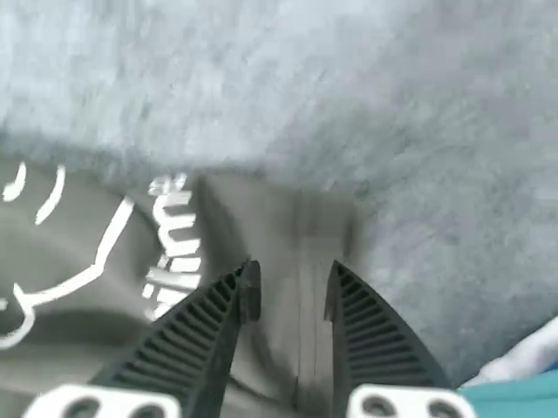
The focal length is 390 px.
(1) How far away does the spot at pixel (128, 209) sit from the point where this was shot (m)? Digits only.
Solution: 0.147
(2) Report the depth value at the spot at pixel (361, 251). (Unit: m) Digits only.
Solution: 0.162
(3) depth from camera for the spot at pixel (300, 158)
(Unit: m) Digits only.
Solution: 0.154
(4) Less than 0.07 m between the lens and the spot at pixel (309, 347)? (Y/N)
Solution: N
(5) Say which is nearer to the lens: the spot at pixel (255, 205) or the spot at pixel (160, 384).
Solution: spot at pixel (160, 384)
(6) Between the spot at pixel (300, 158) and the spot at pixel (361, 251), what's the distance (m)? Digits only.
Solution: 0.046
